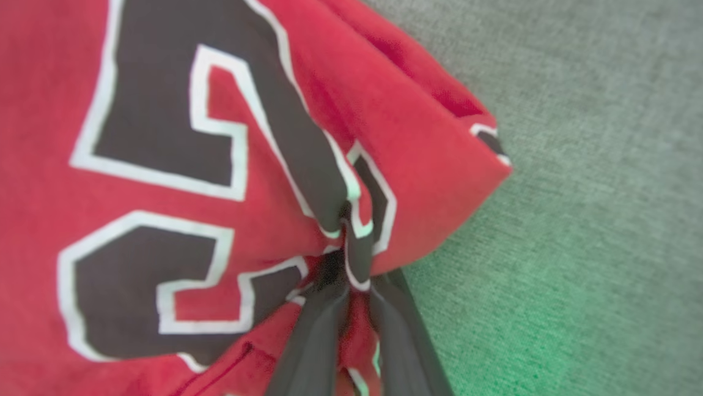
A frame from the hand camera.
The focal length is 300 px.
Operator: Find the depth of the surface at (505, 267). Use a full sentence.
Robot: The surface at (505, 267) has a depth from the camera of 85 mm.
Operator: Estimate the distance between the camera and the surface at (593, 210). Use a full sentence.
Robot: The surface at (593, 210) sits 80 mm from the camera.
Operator: Would you say the surface at (477, 3) lies more than 180 mm from where the camera is? Return a boolean.
Robot: false
Operator: I'd like to know the distance between the surface at (563, 253) and the surface at (593, 210). Use a full sentence.
Robot: The vector from the surface at (563, 253) to the surface at (593, 210) has a length of 14 mm.
